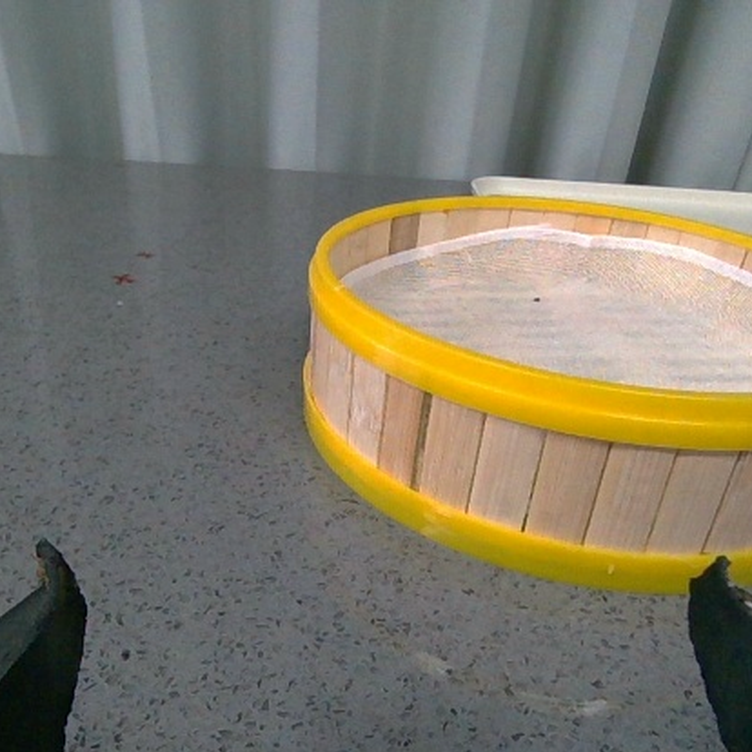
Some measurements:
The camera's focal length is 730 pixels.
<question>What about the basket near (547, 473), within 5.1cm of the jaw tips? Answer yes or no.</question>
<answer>no</answer>
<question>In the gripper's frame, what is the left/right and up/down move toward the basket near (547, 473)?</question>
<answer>5.8cm right, 4.1cm down</answer>
